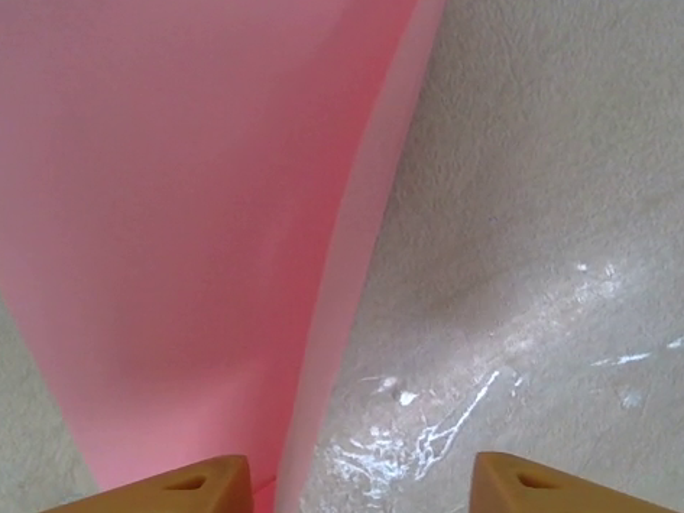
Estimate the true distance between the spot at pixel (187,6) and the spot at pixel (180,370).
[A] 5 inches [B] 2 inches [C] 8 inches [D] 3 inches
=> D
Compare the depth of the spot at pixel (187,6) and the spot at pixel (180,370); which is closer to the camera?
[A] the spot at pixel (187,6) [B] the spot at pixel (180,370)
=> A
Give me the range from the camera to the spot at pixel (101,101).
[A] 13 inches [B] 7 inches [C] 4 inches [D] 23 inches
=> C
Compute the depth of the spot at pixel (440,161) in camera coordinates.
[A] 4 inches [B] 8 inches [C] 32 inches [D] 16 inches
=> A
